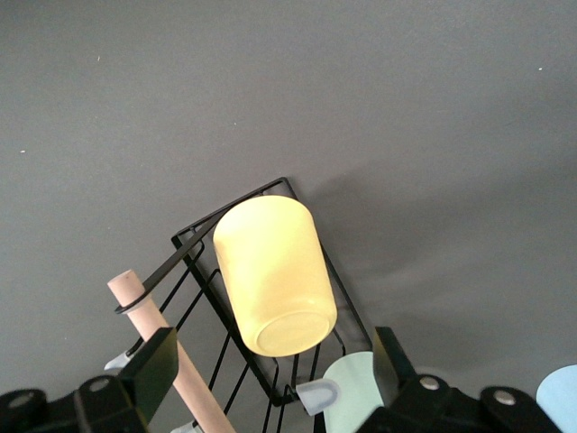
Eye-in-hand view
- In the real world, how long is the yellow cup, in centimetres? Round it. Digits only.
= 10
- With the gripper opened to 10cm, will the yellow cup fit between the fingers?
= Yes
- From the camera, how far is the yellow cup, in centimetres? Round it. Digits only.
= 20
